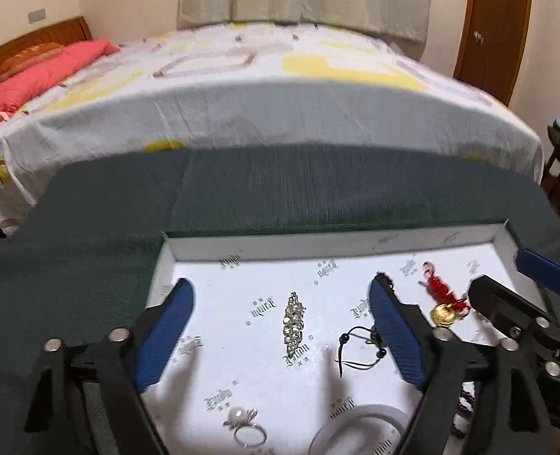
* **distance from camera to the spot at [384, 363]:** 15 centimetres
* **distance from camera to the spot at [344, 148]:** 35 centimetres
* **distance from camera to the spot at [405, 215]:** 26 centimetres
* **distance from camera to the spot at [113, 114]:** 34 centimetres
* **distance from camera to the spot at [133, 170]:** 32 centimetres
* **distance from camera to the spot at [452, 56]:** 132 centimetres
